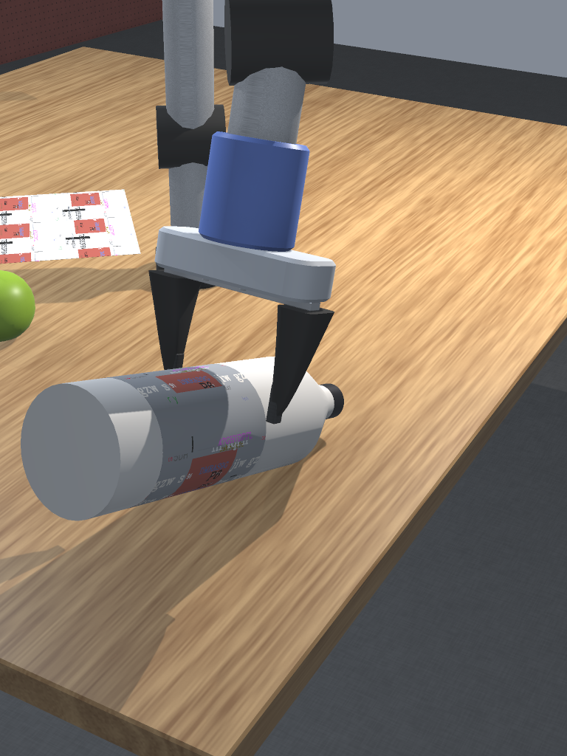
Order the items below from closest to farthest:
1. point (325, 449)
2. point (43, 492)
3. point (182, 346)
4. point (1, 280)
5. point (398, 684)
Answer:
point (43, 492) → point (182, 346) → point (325, 449) → point (1, 280) → point (398, 684)

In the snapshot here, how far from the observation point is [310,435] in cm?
88.6

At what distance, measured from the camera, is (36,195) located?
4.826 feet

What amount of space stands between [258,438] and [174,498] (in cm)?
11.6

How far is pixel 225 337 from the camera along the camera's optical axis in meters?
1.140

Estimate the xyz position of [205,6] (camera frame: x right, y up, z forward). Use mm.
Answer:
(-74, 354, 1093)

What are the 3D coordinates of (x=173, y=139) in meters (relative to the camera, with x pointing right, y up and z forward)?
(-0.111, 0.241, 1.158)

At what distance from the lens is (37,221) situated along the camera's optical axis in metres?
1.394

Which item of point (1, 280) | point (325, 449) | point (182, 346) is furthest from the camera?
point (1, 280)

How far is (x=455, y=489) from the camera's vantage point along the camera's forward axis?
2.359 metres

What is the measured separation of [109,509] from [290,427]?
0.596 ft

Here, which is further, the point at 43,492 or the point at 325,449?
the point at 325,449

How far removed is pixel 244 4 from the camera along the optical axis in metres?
0.766

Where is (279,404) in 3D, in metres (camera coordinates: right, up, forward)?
(-0.003, -0.019, 0.818)

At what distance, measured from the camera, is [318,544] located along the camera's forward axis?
0.856 metres

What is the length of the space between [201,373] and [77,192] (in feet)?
2.434

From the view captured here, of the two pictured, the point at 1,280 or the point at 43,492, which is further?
the point at 1,280

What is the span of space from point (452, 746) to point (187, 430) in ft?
3.894

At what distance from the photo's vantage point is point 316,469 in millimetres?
942

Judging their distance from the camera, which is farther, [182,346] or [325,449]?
[325,449]

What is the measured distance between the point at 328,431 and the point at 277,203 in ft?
0.866

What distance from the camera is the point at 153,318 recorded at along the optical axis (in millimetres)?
1174

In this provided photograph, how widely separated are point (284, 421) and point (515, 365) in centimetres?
33.4
